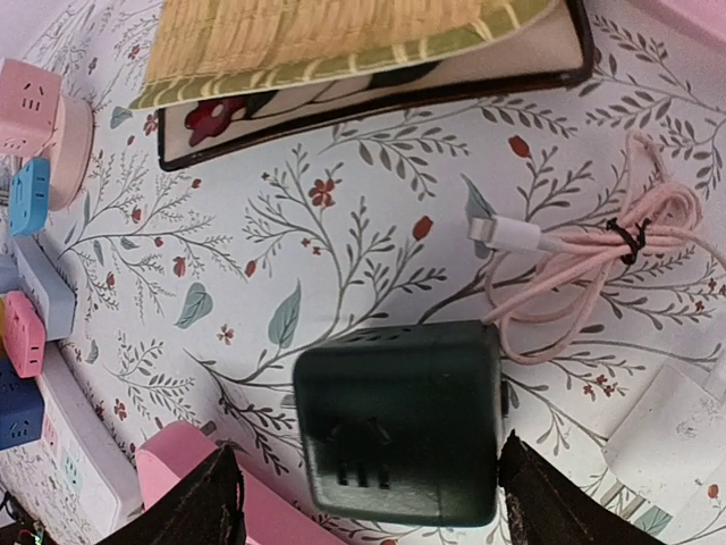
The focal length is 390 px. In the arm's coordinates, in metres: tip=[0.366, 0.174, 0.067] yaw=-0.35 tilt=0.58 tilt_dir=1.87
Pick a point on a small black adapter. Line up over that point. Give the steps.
Small black adapter: at (399, 403)
Going straight down, the gripper lands at: (375, 461)
Error right in the image: about 0.007 m
Error up in the image: about 0.019 m
Image right, in the arm's axes = (cos(yaw), sin(yaw)) = (cos(-0.35), sin(-0.35)) = (0.939, -0.343)
Image up, in the arm's axes = (-sin(yaw), cos(yaw)) = (0.343, 0.939)
Move = error right * image right + error up * image up = 0.007 * (0.939, -0.343) + 0.019 * (0.343, 0.939) = (0.013, 0.015) m
New position = tip + move = (0.366, 0.174) + (0.013, 0.015) = (0.379, 0.189) m
Length of the move = sqrt(0.013^2 + 0.015^2) = 0.01985 m
Lined up to begin with (within 0.02 m)? 0.01985 < 0.02, so yes
